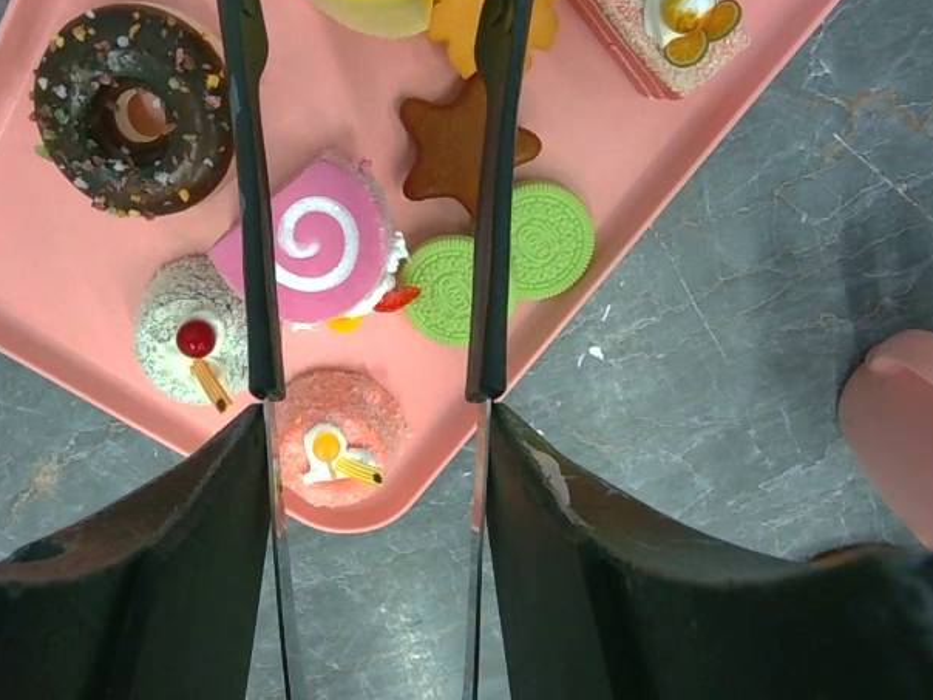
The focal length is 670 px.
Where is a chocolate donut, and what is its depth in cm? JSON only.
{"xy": [127, 51], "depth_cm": 20.2}
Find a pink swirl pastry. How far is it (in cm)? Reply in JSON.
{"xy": [340, 251], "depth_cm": 22.1}
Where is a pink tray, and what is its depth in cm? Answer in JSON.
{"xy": [36, 268], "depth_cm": 25.8}
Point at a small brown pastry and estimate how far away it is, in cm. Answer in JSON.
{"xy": [445, 127], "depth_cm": 22.9}
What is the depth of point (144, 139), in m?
0.224
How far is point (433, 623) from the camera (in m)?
0.328
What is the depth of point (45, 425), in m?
0.288
